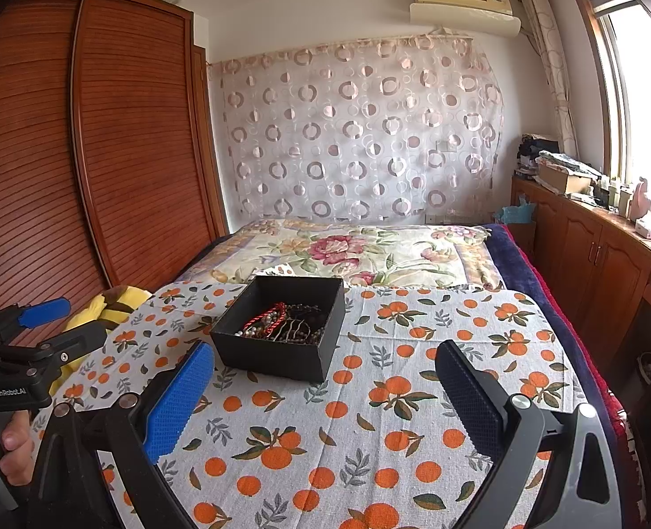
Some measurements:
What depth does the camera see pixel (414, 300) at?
38.5 cm.
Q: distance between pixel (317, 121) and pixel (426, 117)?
83.9 cm.
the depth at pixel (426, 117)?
174.5 cm.
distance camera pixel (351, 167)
205.6 cm.
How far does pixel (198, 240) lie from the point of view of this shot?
132.7 cm.
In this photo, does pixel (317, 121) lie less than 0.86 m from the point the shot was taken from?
Nope.
